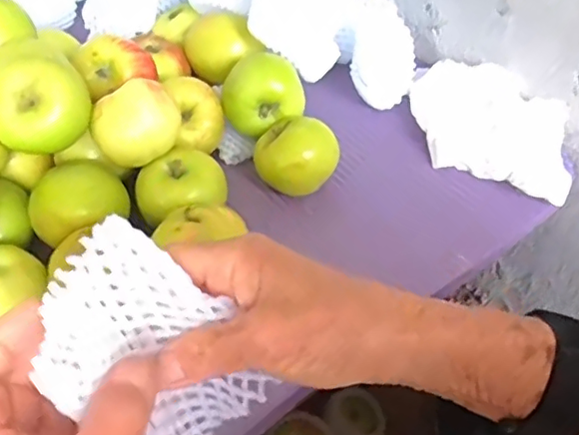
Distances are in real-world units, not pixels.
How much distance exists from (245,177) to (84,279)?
0.809 ft

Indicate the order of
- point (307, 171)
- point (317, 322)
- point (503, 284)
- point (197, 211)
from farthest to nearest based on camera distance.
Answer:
point (503, 284) → point (307, 171) → point (197, 211) → point (317, 322)

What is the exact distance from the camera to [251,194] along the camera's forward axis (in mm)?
459

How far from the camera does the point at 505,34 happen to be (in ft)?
1.626

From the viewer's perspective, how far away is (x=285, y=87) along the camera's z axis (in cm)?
45.9

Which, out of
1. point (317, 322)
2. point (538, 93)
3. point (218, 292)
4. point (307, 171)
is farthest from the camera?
point (538, 93)

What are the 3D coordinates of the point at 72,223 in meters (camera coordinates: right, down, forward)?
(-0.142, 0.004, 0.388)

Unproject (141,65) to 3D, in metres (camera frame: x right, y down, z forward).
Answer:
(-0.115, -0.118, 0.460)

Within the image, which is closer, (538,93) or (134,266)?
(134,266)

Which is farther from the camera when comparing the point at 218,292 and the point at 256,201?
the point at 256,201

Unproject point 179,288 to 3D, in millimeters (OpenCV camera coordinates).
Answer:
(-47, 31, 254)

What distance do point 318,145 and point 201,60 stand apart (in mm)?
154

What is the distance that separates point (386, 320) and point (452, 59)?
0.375m

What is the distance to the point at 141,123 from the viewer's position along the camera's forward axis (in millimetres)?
389

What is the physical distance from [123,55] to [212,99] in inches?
2.93

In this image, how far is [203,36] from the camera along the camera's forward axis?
522mm

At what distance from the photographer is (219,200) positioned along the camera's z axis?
1.363ft

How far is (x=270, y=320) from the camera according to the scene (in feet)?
0.789

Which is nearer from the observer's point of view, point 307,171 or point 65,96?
point 65,96

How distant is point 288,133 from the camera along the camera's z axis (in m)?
0.429

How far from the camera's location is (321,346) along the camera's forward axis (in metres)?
0.238

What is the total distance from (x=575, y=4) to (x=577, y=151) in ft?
0.399

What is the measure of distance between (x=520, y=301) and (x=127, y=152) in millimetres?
455
